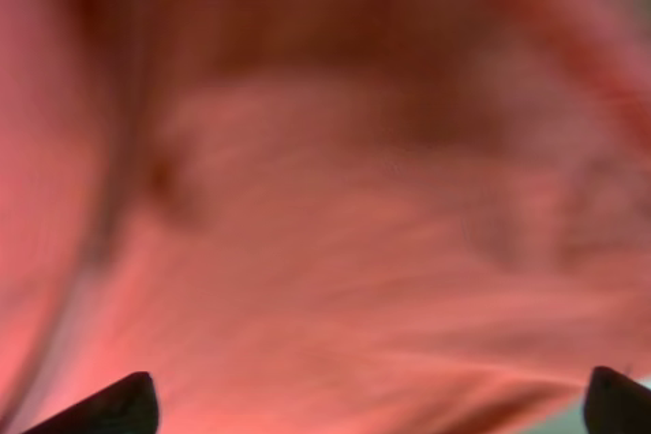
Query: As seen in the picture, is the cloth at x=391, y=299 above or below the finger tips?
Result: The cloth at x=391, y=299 appears above the finger tips in the picture.
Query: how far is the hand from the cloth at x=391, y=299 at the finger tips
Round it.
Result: It measures 2 inches.
